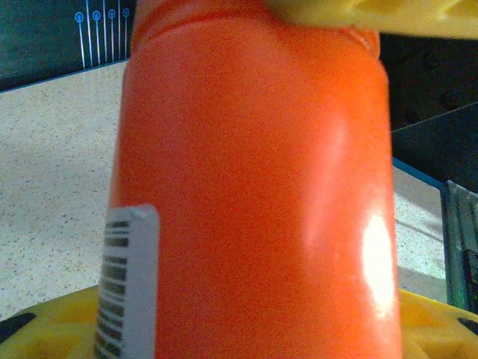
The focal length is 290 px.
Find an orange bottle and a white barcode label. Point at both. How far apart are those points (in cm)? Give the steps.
Orange bottle: pixel (252, 146), depth ≈ 4.6 cm
White barcode label: pixel (128, 283), depth ≈ 4.8 cm
Offset across the image ≈ 3.0 cm
Depth offset = 4.8 - 4.6 = 0.2 cm
Straight-line distance = sqrt(offset across the image^2 + depth offset^2) = sqrt(3.0^2 + 0.2^2) = 3.0 cm
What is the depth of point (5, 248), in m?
0.281
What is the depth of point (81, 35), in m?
0.533
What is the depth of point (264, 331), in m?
0.042
